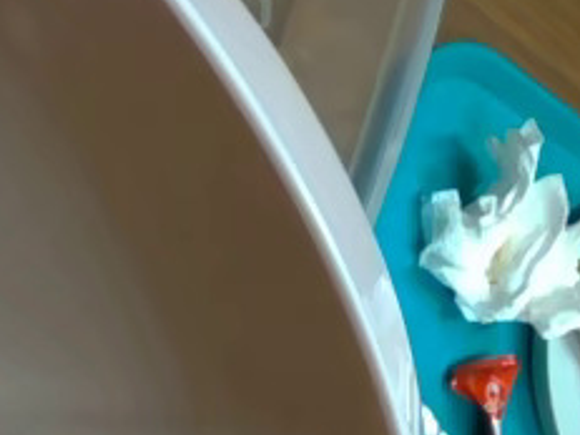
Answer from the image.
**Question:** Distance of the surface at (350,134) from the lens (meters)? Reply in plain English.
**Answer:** It's roughly 0.279 meters from the lens.

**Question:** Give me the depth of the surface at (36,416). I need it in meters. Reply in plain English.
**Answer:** The depth is 0.141 meters.

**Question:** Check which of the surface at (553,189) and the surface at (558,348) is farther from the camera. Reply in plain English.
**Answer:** The surface at (558,348) is the farther one.

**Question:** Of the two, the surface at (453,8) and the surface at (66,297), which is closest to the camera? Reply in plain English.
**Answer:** The surface at (66,297) sits closer.

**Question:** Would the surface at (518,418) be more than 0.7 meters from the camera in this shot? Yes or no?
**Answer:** no

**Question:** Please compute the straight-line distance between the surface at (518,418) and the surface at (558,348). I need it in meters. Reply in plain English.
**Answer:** It comes to 0.045 meters.

